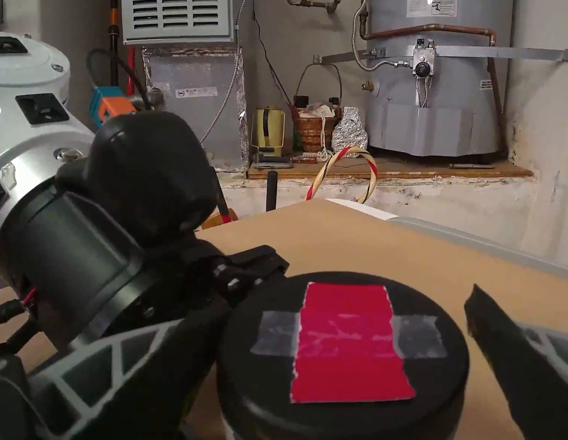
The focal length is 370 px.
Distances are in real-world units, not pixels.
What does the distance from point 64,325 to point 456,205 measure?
139.8 cm

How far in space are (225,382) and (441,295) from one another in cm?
21.2

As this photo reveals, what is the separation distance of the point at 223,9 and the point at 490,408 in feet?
4.17

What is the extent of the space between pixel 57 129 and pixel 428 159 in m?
1.49

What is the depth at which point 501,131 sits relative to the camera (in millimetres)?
1429

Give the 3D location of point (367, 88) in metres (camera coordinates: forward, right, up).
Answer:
(1.520, 0.341, 0.567)

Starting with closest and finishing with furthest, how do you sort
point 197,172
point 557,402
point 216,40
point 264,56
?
1. point 557,402
2. point 197,172
3. point 216,40
4. point 264,56

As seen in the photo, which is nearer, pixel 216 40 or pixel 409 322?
pixel 409 322

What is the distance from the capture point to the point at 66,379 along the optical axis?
7.2 cm

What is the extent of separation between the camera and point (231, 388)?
0.281 feet

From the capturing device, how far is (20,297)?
14.8 centimetres

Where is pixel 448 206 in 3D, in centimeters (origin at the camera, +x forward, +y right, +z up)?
(131.8, 61.8, 5.3)

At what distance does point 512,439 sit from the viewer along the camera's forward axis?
14.3cm

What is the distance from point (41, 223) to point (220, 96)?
1325 mm

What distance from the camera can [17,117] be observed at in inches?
6.42

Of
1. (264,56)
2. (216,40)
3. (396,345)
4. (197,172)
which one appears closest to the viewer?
(396,345)

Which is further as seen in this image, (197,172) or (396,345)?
(197,172)

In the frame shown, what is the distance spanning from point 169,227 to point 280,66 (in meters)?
1.84

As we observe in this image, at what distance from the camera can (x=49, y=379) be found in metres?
0.07

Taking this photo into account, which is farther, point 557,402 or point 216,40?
point 216,40

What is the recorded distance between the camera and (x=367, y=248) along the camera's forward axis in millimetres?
332

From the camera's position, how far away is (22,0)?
110.9 centimetres

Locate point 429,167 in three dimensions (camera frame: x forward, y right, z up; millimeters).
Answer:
(1380, 565, 211)
